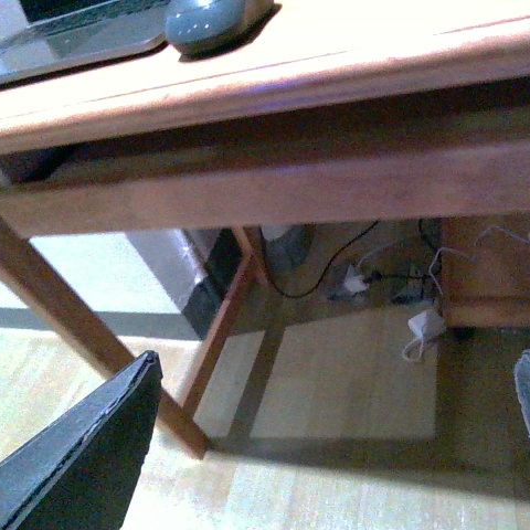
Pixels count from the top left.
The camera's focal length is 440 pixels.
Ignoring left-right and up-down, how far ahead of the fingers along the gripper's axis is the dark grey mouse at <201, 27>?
0.232 meters along the approach axis.

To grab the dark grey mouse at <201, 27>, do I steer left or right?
Confirmed: left.

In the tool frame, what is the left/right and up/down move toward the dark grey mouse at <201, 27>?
Move the gripper 0.070 meters to the left and 0.065 meters up.

